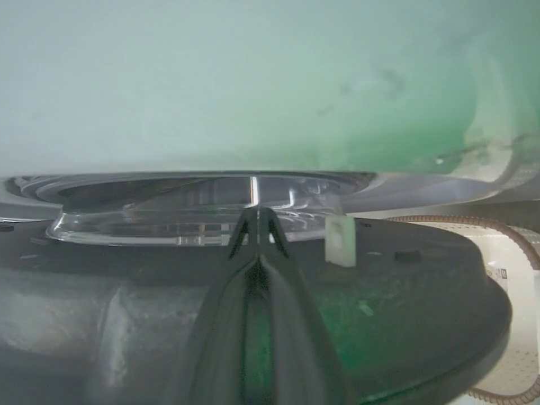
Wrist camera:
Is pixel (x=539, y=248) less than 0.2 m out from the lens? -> No.
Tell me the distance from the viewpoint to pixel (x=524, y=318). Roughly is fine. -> That's 43 cm.
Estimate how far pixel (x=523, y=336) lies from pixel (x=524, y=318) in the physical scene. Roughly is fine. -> About 3 cm.
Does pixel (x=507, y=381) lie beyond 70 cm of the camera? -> No.
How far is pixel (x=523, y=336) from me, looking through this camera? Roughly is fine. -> Approximately 42 cm.
